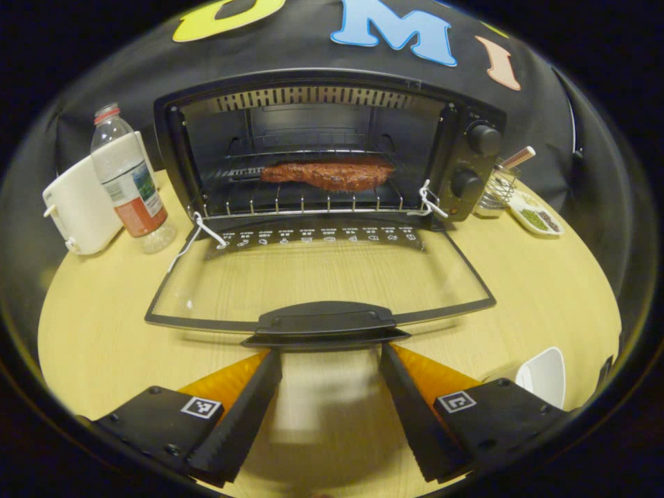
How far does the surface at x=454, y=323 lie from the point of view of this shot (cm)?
The range from the camera to the surface at x=454, y=323 is 17.8 centimetres.
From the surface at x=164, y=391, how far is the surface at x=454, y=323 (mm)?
The distance separating the surface at x=164, y=391 and the surface at x=454, y=323 is roughly 228 millimetres.
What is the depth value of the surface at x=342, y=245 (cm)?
From the viewpoint of this photo, the surface at x=342, y=245 is 25.2 centimetres away.
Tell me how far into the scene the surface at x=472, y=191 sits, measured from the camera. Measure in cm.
The surface at x=472, y=191 has a depth from the camera of 21.1 centimetres.
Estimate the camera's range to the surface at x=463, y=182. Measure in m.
The z-distance from the camera to the surface at x=463, y=182 is 0.204 metres.
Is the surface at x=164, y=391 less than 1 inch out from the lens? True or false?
False.
